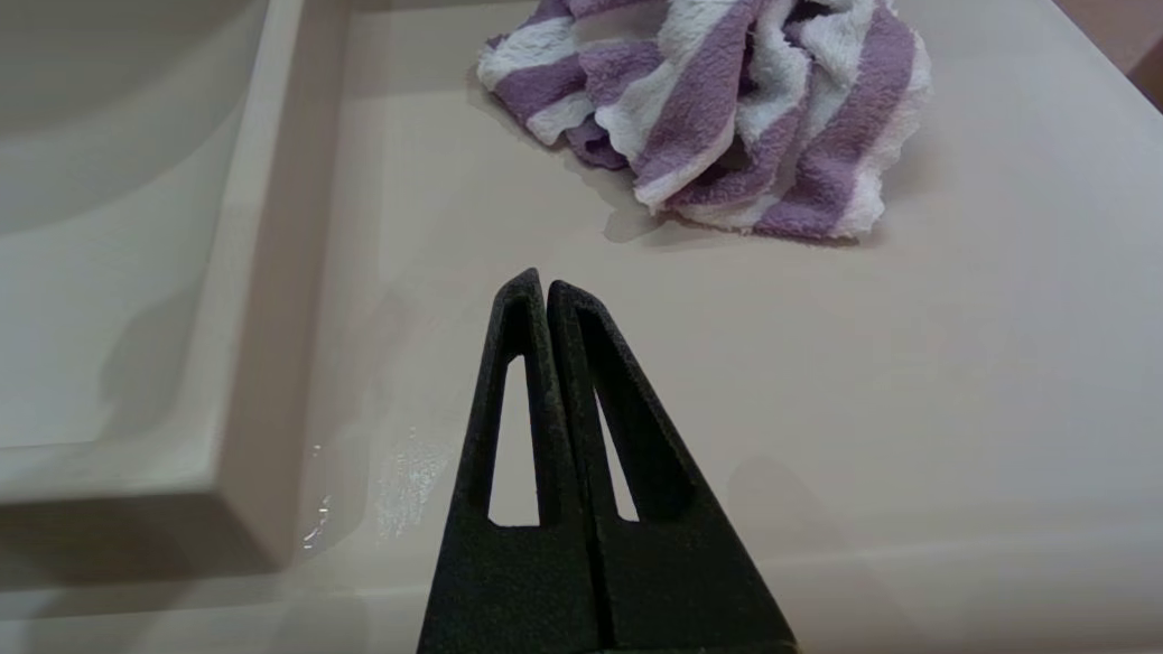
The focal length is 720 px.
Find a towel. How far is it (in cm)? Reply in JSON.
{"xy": [719, 92], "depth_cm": 23.8}
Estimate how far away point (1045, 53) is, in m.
0.32
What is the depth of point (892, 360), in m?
0.24
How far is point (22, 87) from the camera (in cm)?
39.6
